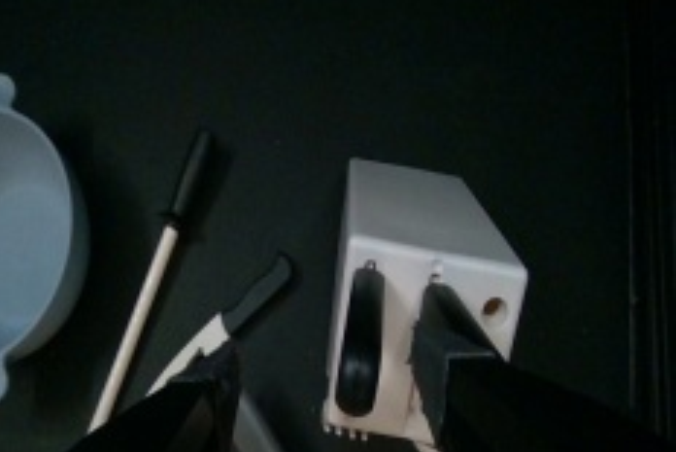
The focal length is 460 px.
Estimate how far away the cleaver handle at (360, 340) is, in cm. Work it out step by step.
Actual size: about 1.1 cm
Endpoints: (345, 339), (380, 343)
Size in pixels = sqrt((380 - 345)^2 + (343 - 339)^2) = 35 px
Distance = focal length * actual size / size in pixels = 460 * 1.1 / 35 = 14.5 cm
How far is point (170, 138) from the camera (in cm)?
33.6
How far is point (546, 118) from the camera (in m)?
0.32
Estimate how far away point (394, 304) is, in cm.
18.1
